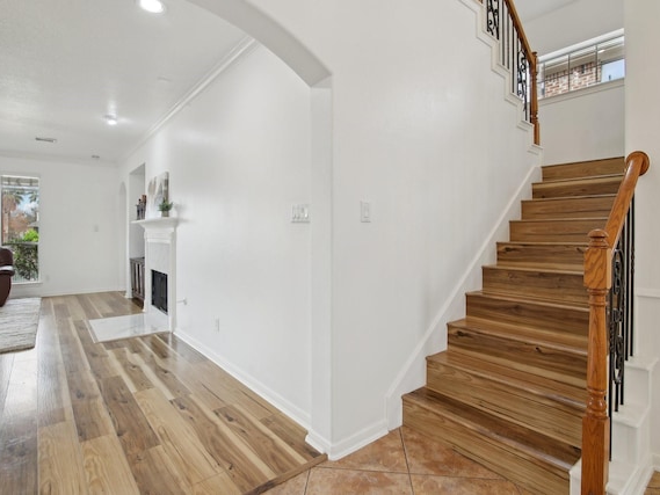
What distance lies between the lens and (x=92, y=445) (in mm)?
1969

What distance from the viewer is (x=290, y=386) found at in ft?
7.73

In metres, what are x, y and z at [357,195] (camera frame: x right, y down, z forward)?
(0.15, -0.28, 1.94)

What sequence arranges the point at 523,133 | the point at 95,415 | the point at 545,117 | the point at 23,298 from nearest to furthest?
the point at 95,415 < the point at 523,133 < the point at 545,117 < the point at 23,298

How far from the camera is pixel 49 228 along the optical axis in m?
6.88

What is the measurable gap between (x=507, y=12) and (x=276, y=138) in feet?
8.90

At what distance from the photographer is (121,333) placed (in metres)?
4.23

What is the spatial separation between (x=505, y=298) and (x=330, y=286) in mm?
1320

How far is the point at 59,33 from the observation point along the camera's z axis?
2.64 metres

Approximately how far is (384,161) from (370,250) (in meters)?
0.53

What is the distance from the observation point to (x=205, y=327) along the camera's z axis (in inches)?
138

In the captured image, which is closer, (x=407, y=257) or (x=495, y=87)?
(x=407, y=257)

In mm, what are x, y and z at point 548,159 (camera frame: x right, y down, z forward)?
(2681, -1085, 4527)

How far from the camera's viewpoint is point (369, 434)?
2027 millimetres

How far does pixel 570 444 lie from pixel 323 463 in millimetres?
1168

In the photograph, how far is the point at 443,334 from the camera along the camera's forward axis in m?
2.51

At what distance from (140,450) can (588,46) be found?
5.75 metres

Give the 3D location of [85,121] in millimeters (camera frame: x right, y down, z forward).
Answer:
(-3209, -1657, 4690)

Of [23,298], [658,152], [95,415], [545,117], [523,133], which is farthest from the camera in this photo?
[23,298]

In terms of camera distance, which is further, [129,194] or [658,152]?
[129,194]

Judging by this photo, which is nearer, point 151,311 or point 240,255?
point 240,255

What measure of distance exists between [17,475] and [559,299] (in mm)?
3134

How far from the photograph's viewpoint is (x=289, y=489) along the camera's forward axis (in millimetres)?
1646
